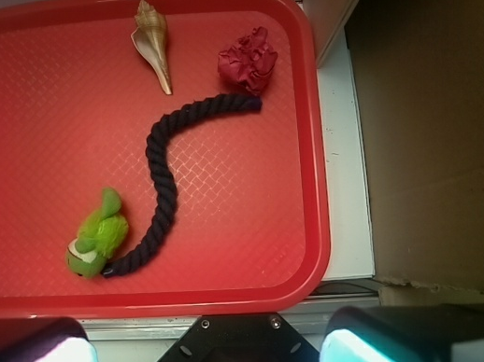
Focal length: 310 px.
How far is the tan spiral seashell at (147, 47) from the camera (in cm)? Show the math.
Actual size: about 2.9 cm
Opposite edges: (135, 49), (165, 46)
Size in pixels = sqrt((165 - 135)^2 + (49 - 46)^2) = 30 px
Depth = focal length * actual size / size in pixels = 310 * 2.9 / 30 = 30.0 cm
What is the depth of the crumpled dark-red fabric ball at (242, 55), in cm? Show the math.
Actual size: about 4.7 cm
Opposite edges: (224, 49), (274, 66)
Size in pixels = sqrt((274 - 224)^2 + (66 - 49)^2) = 53 px
Depth = focal length * actual size / size in pixels = 310 * 4.7 / 53 = 27.5 cm
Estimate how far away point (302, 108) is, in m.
0.284
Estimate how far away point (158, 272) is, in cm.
28.5
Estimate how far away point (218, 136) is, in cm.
29.2
